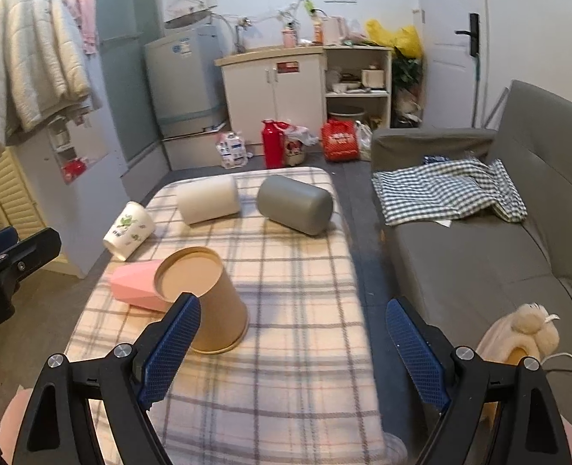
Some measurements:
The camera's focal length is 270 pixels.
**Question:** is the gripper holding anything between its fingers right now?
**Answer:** No, there's nothing gripped between the fingers.

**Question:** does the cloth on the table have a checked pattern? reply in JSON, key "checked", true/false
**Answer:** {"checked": true}

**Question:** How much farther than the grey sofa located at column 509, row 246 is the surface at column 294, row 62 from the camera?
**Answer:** 0.97 m

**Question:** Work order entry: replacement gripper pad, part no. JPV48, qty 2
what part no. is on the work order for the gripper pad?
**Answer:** The part number is JPV48.

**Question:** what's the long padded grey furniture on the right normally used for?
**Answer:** It's used for sitting or lounging on.

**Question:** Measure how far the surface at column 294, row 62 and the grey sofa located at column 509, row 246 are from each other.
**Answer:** 1.66 m

